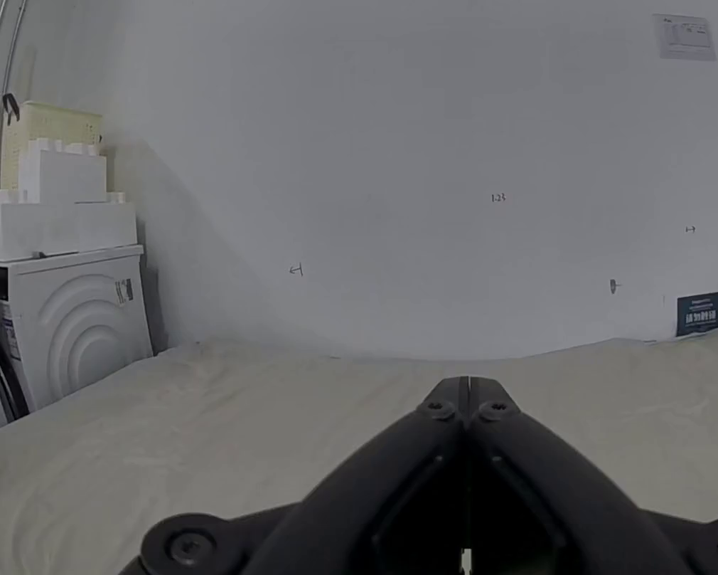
- Using depth, how far is the spot at pixel x=653, y=183 from the spot at pixel x=352, y=302?
Options: 3 ft | 2 ft
- 3 ft
- Using depth, how far is the spot at pixel x=362, y=203 from the spot at pixel x=251, y=324?
Options: 2 ft | 3 ft
- 2 ft
- Using depth, how far is the spot at pixel x=615, y=156 from the spot at pixel x=217, y=252?
Options: 7 ft | 4 ft
- 4 ft
- the camera and the spot at pixel x=217, y=252 less than 8.5 ft apart?
Options: Yes | No
- Yes
